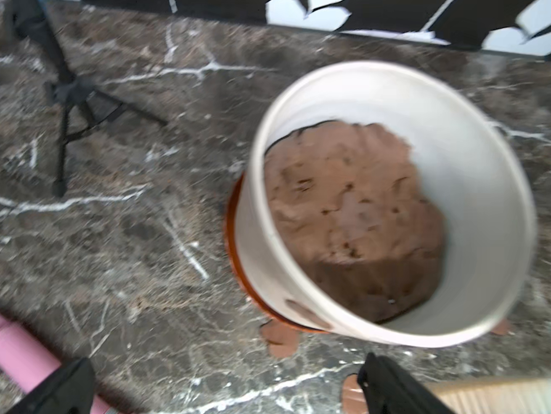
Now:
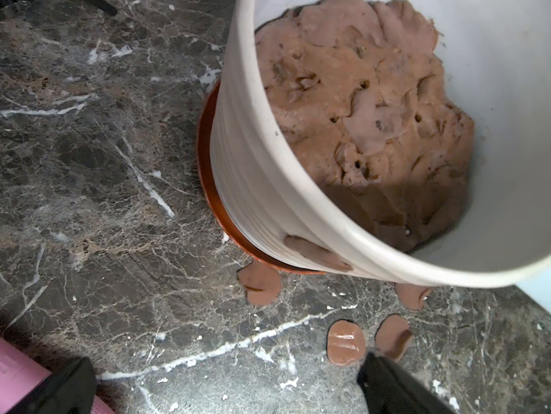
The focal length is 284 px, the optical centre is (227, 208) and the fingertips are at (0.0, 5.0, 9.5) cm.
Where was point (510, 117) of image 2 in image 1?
[467, 212]
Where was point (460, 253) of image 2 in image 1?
[429, 319]
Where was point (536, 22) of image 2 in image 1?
[472, 148]
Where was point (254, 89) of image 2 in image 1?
[260, 201]
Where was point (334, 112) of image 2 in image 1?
[325, 207]
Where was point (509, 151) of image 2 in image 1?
[469, 238]
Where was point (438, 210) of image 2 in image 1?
[416, 283]
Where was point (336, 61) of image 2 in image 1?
[328, 169]
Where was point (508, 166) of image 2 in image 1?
[470, 250]
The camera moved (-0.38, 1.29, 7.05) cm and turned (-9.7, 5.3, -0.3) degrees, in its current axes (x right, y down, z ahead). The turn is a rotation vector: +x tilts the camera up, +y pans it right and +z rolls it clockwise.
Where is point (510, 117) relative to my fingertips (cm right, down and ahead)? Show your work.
Match in image 1: (467, 212)
Lens distortion: small
Corrected for the turn = (467, 212) rotated by (9.7, -5.3, 0.3) degrees = (428, 166)
Disparity in x = 428 − 510 = -82 px
Pixels from centre = 428 − 227 = 201 px
Depth = (focal length × move right − pixels from centre × move ahead) ÷ disparity = (284 × (-0.38) − 201 × 7.05) ÷ (-82) = (-107.92 − 1417.05) ÷ (-82) = -1524.97 ÷ (-82) = 18.6 cm
Right of the camera ≈ 18.7 cm
Down from the camera ≈ -5.6 cm
From the fingertips = (right, down, depth) − fingertips = (18.7, -5.6, 18.6) − (0.0, 5.0, 9.5) = (18.7, -10.6, 9.1) cm
Would closing now pinch that exact spot? no
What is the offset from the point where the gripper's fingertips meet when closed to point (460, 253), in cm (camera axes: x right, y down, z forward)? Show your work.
Match in image 1: (429, 319)
Lens distortion: small
Corrected for the turn = (429, 319) rotated by (9.7, -5.3, 0.3) degrees = (383, 263)
Disparity in x = 383 − 460 = -77 px
Pixels from centre = 383 − 227 = 156 px
Depth = (focal length × move right − pixels from centre × move ahead) ÷ disparity = (284 × (-0.38) − 156 × 7.05) ÷ (-77) = (-107.92 − 1099.8) ÷ (-77) = -1207.72 ÷ (-77) = 15.7 cm
Right of the camera = (x − centre x) × depth ÷ focal length = (460 − 227) × 15.7 ÷ 284 = 12.9 cm
Down from the camera = (y − centre y) × depth ÷ focal length = (253 − 208) × 15.7 ÷ 284 = 2.5 cm
From the fingertips = (right, down, depth) − fingertips = (12.9, 2.5, 15.7) − (0.0, 5.0, 9.5) = (12.9, -2.5, 6.2) cm
Would closing now pinch that exact spot? no
